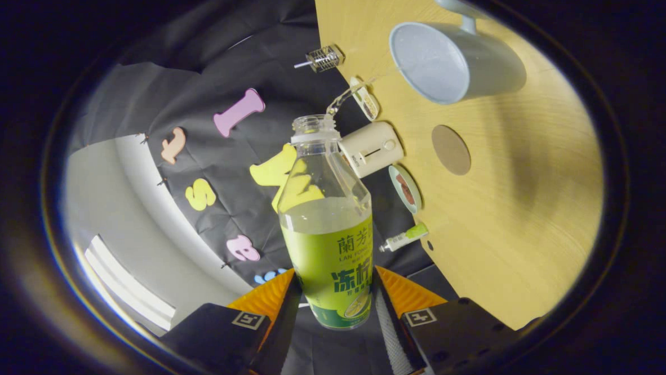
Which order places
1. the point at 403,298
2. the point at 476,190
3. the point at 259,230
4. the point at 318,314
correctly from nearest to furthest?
the point at 403,298 < the point at 318,314 < the point at 476,190 < the point at 259,230

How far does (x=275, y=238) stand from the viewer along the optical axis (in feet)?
3.13

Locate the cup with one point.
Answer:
(450, 62)

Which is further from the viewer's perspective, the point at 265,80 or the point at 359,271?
the point at 265,80

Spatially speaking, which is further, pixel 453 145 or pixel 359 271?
pixel 453 145

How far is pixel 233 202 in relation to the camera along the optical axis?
87.9cm

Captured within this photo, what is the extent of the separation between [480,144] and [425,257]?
1.01 m

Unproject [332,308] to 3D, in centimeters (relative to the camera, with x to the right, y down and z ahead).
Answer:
(-0.1, 10.2, 10.5)

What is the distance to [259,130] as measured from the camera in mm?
750

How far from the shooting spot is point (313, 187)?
0.10m

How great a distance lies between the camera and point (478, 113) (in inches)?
6.58

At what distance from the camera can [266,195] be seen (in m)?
0.87

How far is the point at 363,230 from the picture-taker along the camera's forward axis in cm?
10.0

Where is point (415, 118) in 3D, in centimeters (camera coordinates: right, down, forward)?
(19.6, -19.1, 37.4)

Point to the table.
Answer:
[523,211]

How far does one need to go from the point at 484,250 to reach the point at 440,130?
0.32 metres

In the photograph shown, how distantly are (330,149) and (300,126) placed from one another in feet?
0.08

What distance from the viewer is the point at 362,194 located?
0.11m

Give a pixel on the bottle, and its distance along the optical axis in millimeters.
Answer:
(327, 228), 93 millimeters

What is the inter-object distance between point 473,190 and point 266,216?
0.91m
